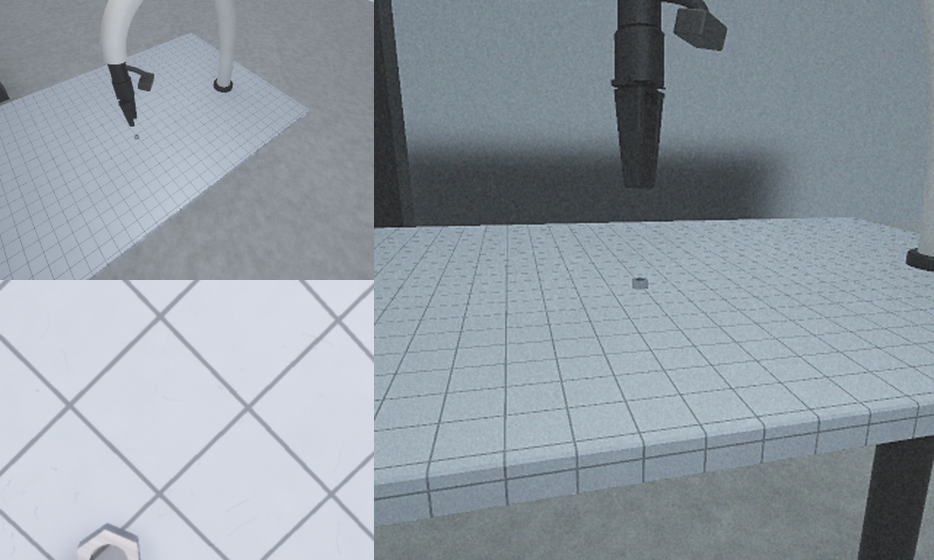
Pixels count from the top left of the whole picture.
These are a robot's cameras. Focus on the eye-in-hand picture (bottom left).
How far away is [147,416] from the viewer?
27.2 cm

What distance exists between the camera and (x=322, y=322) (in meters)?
0.27

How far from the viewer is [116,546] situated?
0.905ft

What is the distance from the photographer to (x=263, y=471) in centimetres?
27.5
